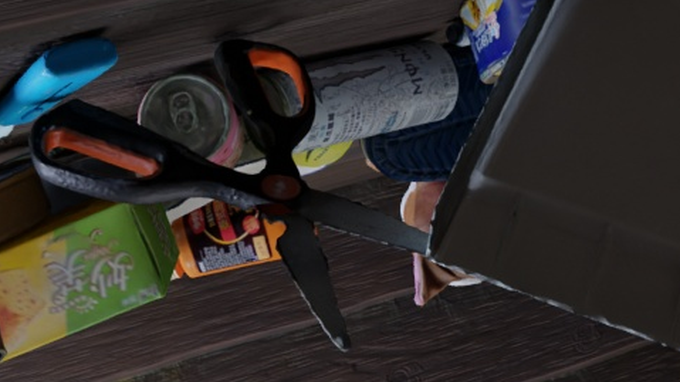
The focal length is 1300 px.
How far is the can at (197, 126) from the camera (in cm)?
82.4
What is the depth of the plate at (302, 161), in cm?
107.0
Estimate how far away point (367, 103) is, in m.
0.856
